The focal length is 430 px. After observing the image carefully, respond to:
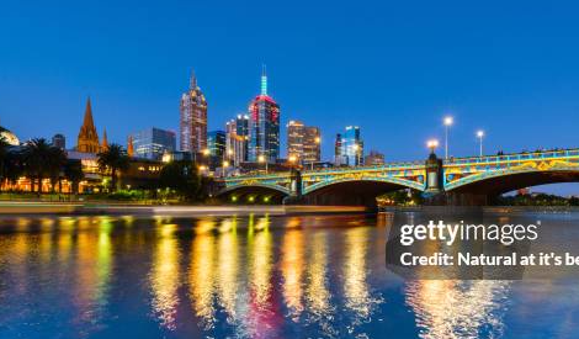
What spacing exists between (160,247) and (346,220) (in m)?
26.5

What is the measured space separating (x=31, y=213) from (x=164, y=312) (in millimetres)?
36677

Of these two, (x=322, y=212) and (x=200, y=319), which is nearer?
(x=200, y=319)

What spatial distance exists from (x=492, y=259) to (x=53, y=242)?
15526 mm

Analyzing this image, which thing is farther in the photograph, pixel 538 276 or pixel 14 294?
pixel 538 276

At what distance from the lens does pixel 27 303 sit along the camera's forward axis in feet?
23.0

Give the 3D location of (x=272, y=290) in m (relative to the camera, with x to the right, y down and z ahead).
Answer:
(-0.29, 2.21, 7.96)

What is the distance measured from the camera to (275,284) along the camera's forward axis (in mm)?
8547

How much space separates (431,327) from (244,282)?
4.12 metres

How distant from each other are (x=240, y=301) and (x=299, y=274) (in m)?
2.76

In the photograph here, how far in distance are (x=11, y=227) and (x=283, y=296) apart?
23.2 metres

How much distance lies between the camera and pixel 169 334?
17.8 feet

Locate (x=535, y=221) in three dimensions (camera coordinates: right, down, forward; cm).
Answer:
(2181, 461, 3697)

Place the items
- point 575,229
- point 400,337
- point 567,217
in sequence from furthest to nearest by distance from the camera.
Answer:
point 567,217
point 575,229
point 400,337

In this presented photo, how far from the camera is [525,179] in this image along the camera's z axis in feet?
204

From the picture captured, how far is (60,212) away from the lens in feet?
130

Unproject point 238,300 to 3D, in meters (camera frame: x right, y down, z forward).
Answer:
(-0.83, 2.15, 7.20)

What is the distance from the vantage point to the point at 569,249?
14908mm

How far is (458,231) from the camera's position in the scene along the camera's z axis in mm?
26810

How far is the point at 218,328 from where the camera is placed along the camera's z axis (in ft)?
18.5

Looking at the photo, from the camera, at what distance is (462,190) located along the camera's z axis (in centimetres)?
7053

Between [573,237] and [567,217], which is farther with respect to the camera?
[567,217]

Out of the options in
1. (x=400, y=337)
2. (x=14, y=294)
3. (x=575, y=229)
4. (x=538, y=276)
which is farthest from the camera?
(x=575, y=229)
